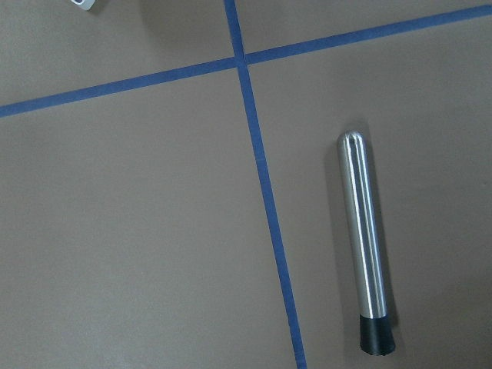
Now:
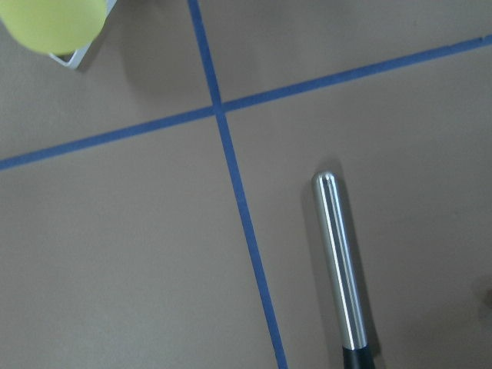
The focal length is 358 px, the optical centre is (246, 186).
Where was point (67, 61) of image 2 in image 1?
[79, 1]
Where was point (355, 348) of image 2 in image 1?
[374, 317]
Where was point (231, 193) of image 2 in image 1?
[251, 151]
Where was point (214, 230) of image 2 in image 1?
[230, 190]
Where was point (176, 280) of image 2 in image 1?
[188, 241]
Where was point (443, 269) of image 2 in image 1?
[467, 239]
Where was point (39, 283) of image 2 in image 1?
[42, 240]
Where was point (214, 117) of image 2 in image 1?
[235, 69]
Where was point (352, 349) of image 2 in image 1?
[370, 318]
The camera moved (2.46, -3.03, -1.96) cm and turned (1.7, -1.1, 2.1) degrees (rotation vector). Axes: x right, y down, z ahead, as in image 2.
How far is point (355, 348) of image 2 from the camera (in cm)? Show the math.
In image 1: (374, 317)
Lens distortion: small
With the camera's turn undone = (374, 317) rotated by (-1.7, 1.1, -2.1) degrees = (388, 325)
Shift in x = 388 - 355 = 33 px
Pixels from centre = 388 - 246 = 142 px
Depth = (focal length × move right - pixels from centre × move ahead) / shift = (358 × 2.46 - 142 × (-1.96)) / 33 = (880.68 - (-278.32)) / 33 = 1159 / 33 = 35.1 cm
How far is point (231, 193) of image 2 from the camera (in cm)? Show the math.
In image 1: (251, 151)
Lens distortion: small
With the camera's turn undone = (251, 151) rotated by (-1.7, 1.1, -2.1) degrees = (257, 161)
Shift in y = 161 - 193 = -32 px
Pixels from centre = 161 - 186 = -25 px
Depth = (focal length × move down - pixels from centre × move ahead) / shift = (358 × (-3.03) - (-25) × (-1.96)) / (-32) = (-1084.74 - 49) / (-32) = -1133.74 / (-32) = 35.4 cm
